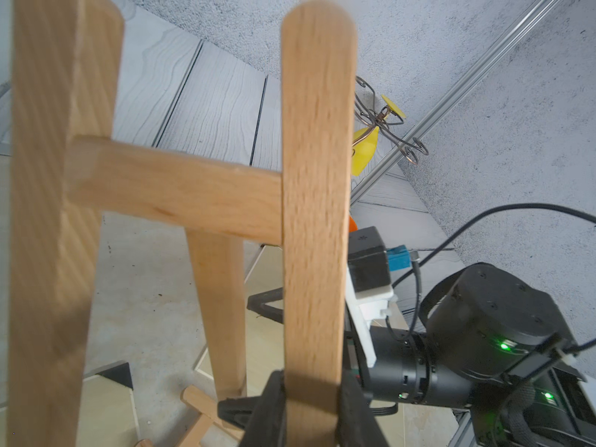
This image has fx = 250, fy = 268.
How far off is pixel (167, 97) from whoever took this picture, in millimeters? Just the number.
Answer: 458
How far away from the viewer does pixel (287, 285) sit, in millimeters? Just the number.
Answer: 68
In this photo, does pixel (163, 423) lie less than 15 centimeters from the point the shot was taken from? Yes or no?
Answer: No
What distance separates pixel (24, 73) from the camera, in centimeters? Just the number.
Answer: 6.9
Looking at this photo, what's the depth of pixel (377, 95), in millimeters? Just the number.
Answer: 629
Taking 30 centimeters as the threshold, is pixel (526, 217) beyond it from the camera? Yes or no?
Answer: Yes
